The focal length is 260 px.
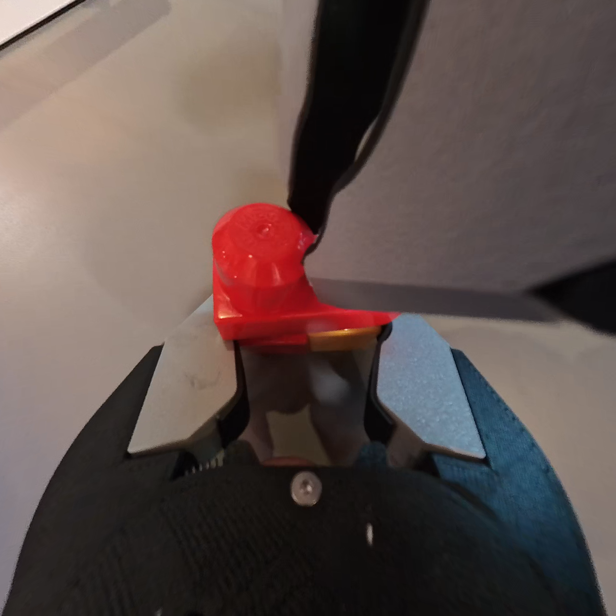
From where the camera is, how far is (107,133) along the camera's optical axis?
17.5 cm

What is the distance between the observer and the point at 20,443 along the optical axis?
128mm

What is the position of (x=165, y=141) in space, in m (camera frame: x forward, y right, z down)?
(0.176, -0.097, -0.114)

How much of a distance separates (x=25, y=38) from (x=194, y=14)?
0.410ft

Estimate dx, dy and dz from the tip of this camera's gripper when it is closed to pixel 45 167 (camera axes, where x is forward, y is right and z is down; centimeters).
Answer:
(1.4, -16.9, -7.6)

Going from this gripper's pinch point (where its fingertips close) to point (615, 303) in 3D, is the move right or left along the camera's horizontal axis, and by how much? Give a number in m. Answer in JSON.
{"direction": "right", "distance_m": 0.021}

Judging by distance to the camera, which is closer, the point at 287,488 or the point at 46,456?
the point at 287,488

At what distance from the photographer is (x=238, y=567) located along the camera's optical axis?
0.133 ft

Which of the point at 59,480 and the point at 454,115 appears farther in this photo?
the point at 59,480

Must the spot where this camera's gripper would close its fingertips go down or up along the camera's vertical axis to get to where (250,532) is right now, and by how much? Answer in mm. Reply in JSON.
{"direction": "down", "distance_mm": 53}

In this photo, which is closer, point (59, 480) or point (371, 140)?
point (371, 140)

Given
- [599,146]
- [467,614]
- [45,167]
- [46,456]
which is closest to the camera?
[599,146]

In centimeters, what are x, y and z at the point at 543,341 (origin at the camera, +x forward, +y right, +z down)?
(15.4, 14.0, 2.0)

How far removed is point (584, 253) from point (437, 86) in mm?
18

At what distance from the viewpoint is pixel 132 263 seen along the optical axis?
0.154 metres

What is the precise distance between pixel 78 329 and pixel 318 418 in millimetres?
141

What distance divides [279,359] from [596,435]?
17.9cm

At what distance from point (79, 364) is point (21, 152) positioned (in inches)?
5.89

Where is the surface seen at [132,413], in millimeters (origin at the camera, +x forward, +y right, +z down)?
(67, -46, 27)

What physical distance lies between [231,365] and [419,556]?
62mm

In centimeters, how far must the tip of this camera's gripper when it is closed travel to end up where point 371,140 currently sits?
12.1

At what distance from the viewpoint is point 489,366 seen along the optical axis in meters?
0.149

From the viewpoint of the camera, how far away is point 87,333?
0.469 feet

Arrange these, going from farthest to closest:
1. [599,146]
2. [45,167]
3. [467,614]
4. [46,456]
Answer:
[45,167] → [46,456] → [467,614] → [599,146]

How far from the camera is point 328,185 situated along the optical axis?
0.064 metres

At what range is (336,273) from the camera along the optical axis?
4.6 cm

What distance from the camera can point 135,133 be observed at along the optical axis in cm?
17.6
